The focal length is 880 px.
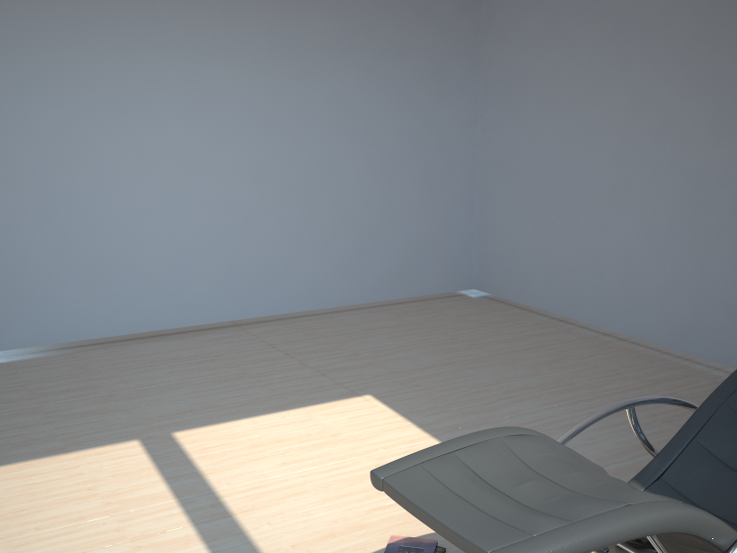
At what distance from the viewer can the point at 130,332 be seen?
640cm

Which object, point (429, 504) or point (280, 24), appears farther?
point (280, 24)

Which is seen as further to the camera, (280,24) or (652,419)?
(280,24)

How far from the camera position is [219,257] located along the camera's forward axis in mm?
6650

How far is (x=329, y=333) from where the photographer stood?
21.7 feet

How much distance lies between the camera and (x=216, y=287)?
6678 mm

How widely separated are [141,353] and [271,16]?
2637mm

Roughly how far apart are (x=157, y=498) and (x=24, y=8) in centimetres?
348

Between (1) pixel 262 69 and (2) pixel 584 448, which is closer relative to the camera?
(2) pixel 584 448

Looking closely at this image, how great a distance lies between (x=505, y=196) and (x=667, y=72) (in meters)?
1.91

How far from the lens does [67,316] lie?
615cm

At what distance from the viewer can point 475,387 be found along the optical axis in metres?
5.39

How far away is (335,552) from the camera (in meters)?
3.42

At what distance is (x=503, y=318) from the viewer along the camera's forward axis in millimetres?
7072

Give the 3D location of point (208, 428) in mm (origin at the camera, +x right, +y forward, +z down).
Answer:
(-853, 4699, 811)

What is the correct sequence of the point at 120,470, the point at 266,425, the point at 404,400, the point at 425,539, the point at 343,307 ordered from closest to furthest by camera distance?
1. the point at 425,539
2. the point at 120,470
3. the point at 266,425
4. the point at 404,400
5. the point at 343,307

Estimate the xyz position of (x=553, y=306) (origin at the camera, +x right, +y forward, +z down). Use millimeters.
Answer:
(1496, 7086, 245)

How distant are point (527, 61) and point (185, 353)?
3543 millimetres

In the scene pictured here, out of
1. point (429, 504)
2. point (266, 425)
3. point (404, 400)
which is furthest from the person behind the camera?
point (404, 400)

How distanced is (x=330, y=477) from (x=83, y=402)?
1.77 metres

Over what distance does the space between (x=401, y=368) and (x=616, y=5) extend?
9.82ft

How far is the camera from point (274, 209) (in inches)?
268

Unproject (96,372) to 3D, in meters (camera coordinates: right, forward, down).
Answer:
(-1.74, 5.65, 0.61)
